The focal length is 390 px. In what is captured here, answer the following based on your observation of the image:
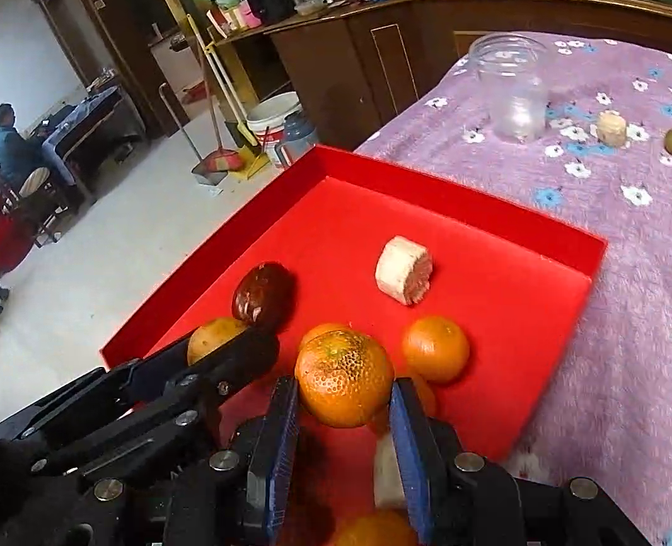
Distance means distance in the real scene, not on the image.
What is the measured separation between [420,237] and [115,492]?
9.16 inches

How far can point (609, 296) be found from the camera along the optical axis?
0.188 metres

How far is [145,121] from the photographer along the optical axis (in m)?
3.266

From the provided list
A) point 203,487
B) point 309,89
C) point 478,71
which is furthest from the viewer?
point 309,89

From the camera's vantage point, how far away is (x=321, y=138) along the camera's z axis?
177.3 centimetres

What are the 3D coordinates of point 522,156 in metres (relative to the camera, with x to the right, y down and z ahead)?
(0.159, -0.101, 0.295)

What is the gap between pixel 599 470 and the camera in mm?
133

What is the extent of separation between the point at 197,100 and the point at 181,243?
2.557 meters

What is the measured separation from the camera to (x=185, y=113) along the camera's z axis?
10.868ft

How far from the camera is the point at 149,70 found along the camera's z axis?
2.928 m

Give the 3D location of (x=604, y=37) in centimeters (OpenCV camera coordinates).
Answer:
(79.4, -71.3, 78.4)

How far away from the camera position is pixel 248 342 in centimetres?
15.3

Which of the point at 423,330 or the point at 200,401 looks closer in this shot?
the point at 200,401

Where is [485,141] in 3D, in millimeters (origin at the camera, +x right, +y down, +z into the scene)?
(136, -122, 323)

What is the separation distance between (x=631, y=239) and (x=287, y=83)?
2.145 metres

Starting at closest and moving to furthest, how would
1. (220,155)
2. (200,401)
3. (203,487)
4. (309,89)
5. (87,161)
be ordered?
1. (203,487)
2. (200,401)
3. (309,89)
4. (220,155)
5. (87,161)

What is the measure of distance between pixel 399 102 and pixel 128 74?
2789mm

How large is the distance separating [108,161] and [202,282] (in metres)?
4.018

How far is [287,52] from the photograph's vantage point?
57.07 inches

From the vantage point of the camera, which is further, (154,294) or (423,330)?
(154,294)

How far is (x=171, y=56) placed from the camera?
3626 mm

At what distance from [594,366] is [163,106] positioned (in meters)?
3.830

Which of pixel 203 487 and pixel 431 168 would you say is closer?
pixel 203 487
